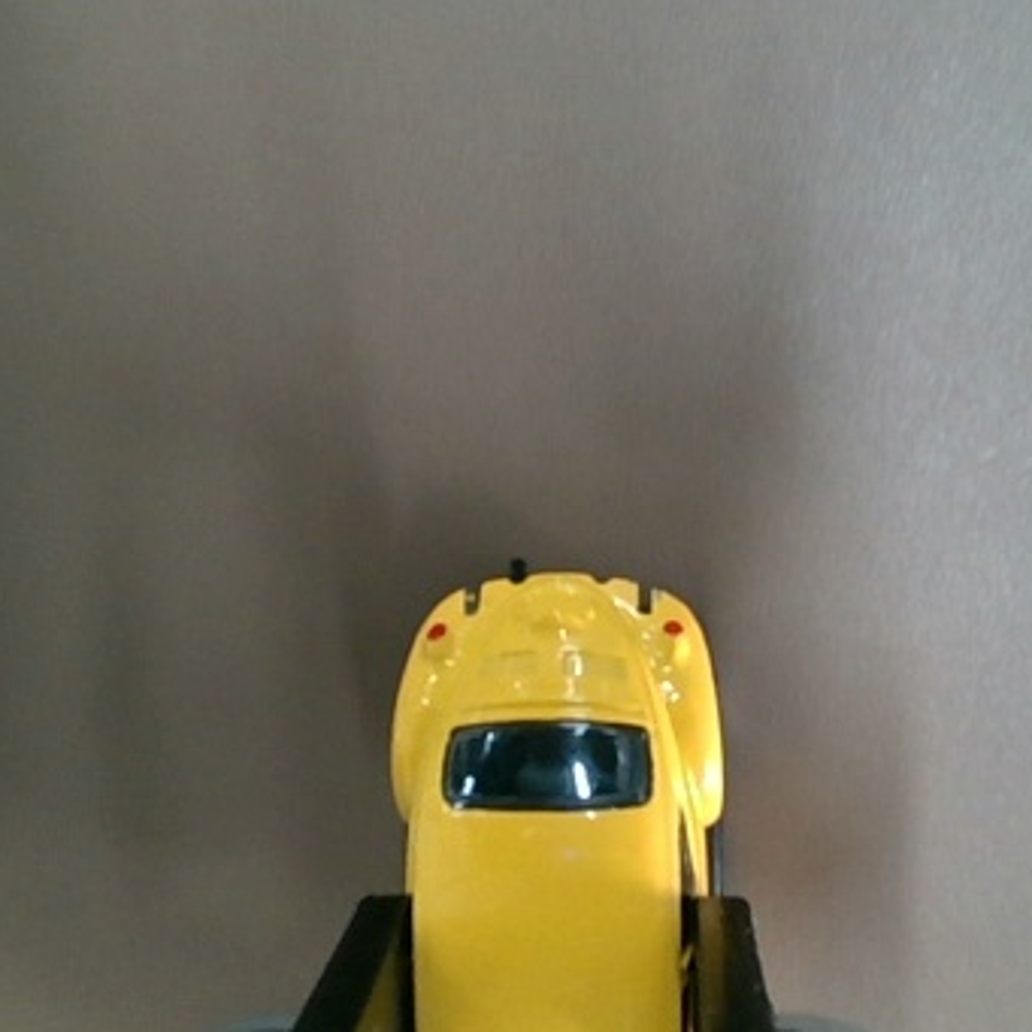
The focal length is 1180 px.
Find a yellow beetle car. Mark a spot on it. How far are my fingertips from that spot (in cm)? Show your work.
Where the fingertips would meet: pixel (550, 961), depth ≈ 16.4 cm
Yellow beetle car: pixel (558, 724), depth ≈ 13.7 cm
Ahead = object depth − fingertip depth = 13.7 − 16.4 = -2.7 cm
Right of the fingertips ≈ 0.3 cm
Down from the fingertips ≈ -3.8 cm
Total distance = √(ahead² + right² + down²) = √((-2.7)² + 0.3² + (-3.8)²) = 4.7 cm
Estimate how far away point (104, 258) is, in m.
0.16
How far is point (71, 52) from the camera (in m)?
0.16
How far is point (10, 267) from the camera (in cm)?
16.3
